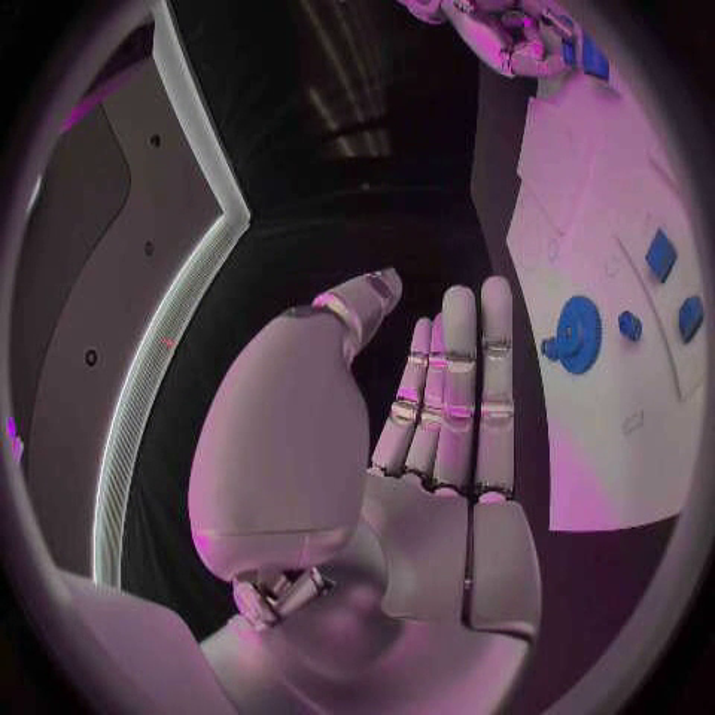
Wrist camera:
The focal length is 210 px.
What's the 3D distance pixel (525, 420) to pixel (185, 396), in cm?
114.4cm
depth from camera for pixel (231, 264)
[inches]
41.5in
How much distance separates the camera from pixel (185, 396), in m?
0.707m
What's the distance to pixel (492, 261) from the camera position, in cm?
41.5cm
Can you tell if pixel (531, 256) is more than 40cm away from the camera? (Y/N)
N
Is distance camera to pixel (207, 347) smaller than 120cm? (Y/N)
Y
